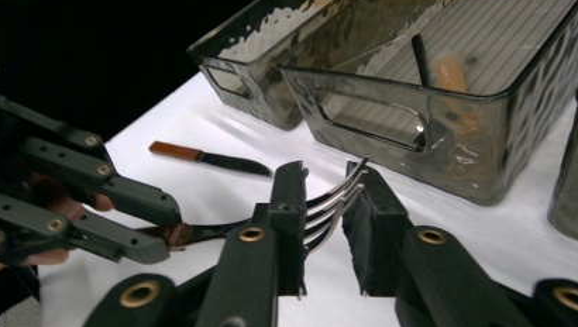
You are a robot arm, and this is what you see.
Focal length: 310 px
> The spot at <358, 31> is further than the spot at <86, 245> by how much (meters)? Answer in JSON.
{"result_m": 0.12}
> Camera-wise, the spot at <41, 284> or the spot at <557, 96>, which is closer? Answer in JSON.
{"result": "spot at <557, 96>"}
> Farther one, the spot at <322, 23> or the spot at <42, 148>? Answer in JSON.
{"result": "spot at <322, 23>"}
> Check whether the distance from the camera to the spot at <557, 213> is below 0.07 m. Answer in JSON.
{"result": false}
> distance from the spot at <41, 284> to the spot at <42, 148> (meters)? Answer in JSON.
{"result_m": 0.22}
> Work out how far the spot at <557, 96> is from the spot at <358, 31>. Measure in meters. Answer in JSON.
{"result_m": 0.16}
